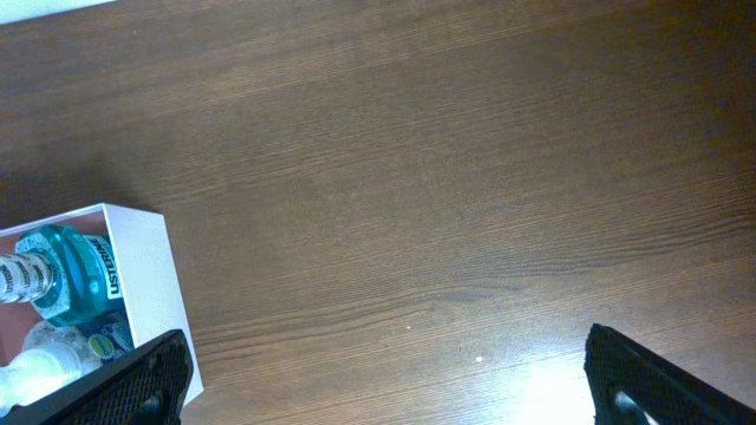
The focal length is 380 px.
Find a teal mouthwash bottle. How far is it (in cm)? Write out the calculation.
Location: (59, 273)
Opposite edges: (62, 227), (62, 326)
Size in the image = 326 - 227 = 99 px
Physical size ≈ 7.4 cm
Distance = focal length · physical size / size in the image = 380 · 7.4 / 99 = 28.4 cm
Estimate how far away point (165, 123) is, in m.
0.423
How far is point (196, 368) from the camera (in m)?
0.091
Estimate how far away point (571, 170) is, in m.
0.417
